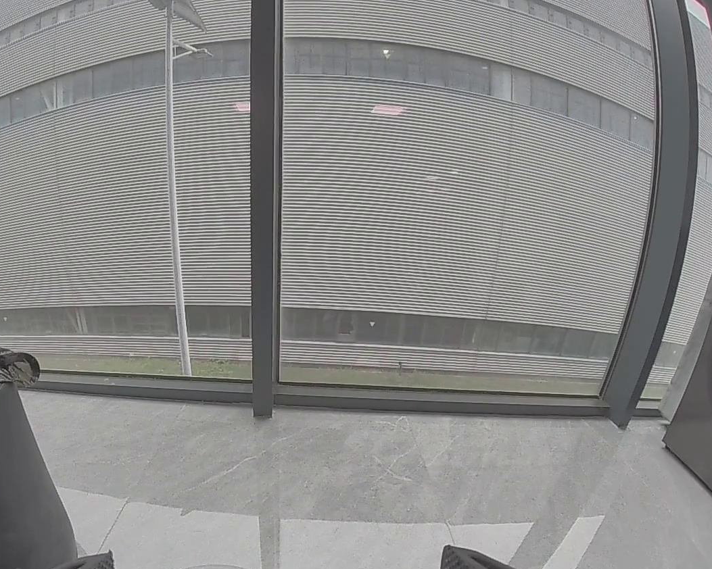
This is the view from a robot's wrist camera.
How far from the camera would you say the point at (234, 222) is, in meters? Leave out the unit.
1.041
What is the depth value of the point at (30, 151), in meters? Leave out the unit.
0.877
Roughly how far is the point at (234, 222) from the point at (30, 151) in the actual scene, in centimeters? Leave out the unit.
78.0
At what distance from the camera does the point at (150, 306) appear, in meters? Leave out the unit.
1.046
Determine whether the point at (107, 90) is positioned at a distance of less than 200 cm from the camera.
yes
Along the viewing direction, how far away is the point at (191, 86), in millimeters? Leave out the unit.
944
